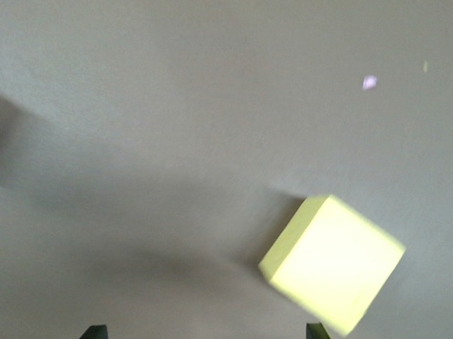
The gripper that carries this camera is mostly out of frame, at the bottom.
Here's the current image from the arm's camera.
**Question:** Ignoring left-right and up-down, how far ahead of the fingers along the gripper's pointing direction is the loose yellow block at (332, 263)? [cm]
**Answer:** Approx. 4cm

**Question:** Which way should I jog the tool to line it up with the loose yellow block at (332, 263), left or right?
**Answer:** Right

